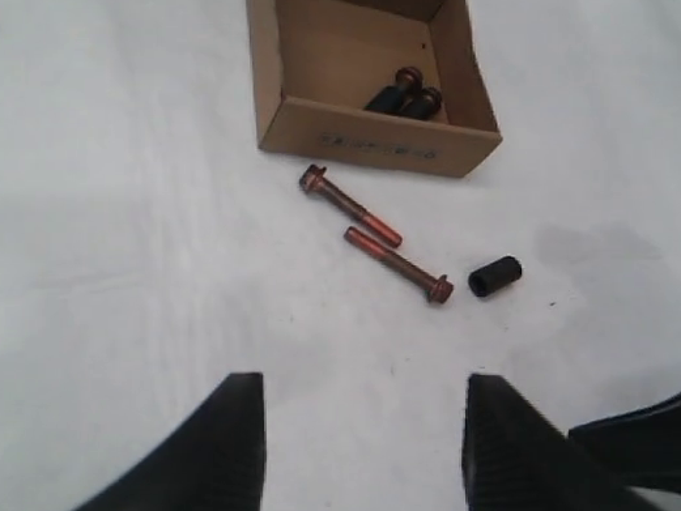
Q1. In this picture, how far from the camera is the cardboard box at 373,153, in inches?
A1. 16.0 inches

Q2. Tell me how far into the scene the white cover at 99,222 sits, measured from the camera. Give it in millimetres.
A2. 341 millimetres

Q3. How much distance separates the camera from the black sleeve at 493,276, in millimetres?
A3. 405 millimetres

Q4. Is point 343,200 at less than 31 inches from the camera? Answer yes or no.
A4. yes

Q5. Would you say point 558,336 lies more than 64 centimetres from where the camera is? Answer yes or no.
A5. no

